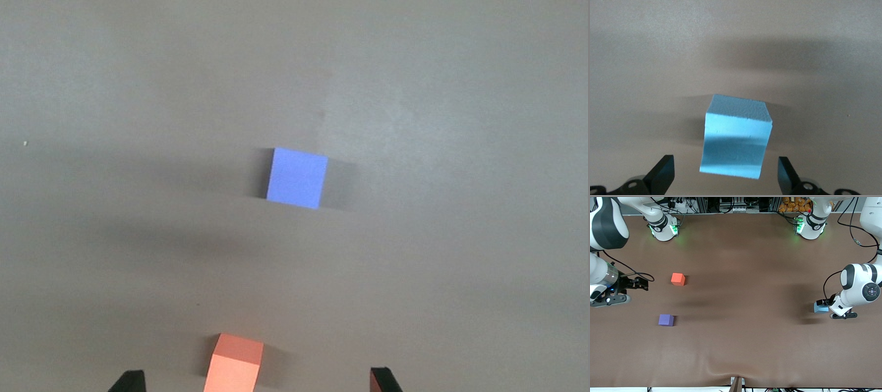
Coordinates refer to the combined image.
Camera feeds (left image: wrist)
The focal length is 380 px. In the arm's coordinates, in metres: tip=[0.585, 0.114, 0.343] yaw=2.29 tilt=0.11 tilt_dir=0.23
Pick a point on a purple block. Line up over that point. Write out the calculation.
Purple block: pixel (297, 178)
Going straight down, the gripper lands at: (286, 228)
Error right in the picture ≈ 0.015 m
Error up in the picture ≈ 0.068 m
Picture right, in the arm's axes = (cos(yaw), sin(yaw)) = (cos(2.29), sin(2.29)) = (-0.659, 0.752)
Picture up, in the arm's axes = (-sin(yaw), cos(yaw)) = (-0.752, -0.659)
Move = error right · picture right + error up · picture up = 0.015 · (-0.659, 0.752) + 0.068 · (-0.752, -0.659) = (-0.061, -0.034) m
Goal = tip + move = (0.585, 0.114) + (-0.061, -0.034) = (0.524, 0.080) m
Distance to move = √((-0.061)² + (-0.034)²) = 0.070 m
Lined up before the move (within 0.02 m)? 0.070 ≥ 0.02, so no
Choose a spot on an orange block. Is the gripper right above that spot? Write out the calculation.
Orange block: pixel (233, 368)
Going straight down, the gripper lands at: (286, 228)
Error right in the picture ≈ -0.066 m
Error up in the picture ≈ -0.171 m
Picture right, in the arm's axes = (cos(yaw), sin(yaw)) = (cos(2.29), sin(2.29)) = (-0.659, 0.752)
Picture up, in the arm's axes = (-sin(yaw), cos(yaw)) = (-0.752, -0.659)
Move = error right · picture right + error up · picture up = -0.066 · (-0.659, 0.752) + (-0.171) · (-0.752, -0.659) = (0.172, 0.063) m
Goal = tip + move = (0.585, 0.114) + (0.172, 0.063) = (0.757, 0.177) m
Distance to move = √(0.172² + 0.063²) = 0.183 m
Lined up (within 0.02 m)? 0.183 ≥ 0.02, so no
